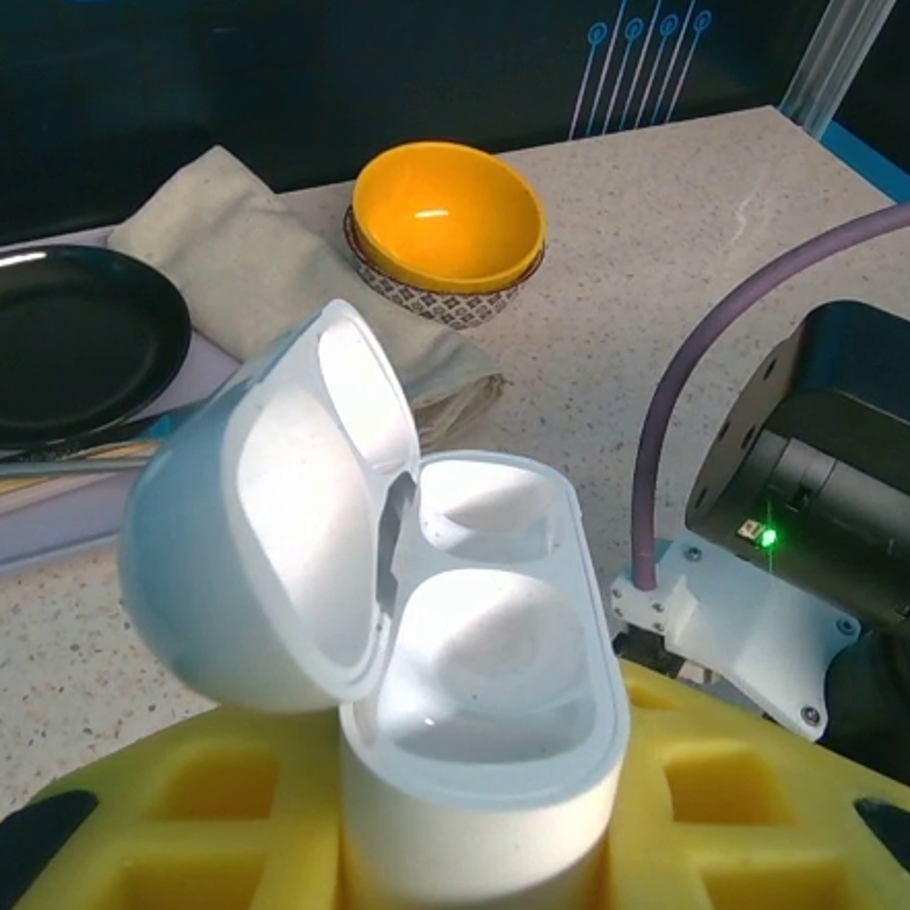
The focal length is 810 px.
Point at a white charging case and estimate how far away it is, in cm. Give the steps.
Pixel: (310, 568)
Endpoints: (221, 391), (593, 857)
Size in pixels = √((593 − 221)² + (857 − 391)²) = 596 px
Actual size ≈ 4.7 cm
Distance = focal length × actual size / size in pixels = 810 × 4.7 / 596 = 6.4 cm
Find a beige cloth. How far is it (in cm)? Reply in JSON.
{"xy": [250, 271], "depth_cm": 47.0}
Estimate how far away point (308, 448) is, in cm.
6.8
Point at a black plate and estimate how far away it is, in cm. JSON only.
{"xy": [40, 343], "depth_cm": 43.4}
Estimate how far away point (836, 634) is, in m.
0.265
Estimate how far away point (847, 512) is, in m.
0.182
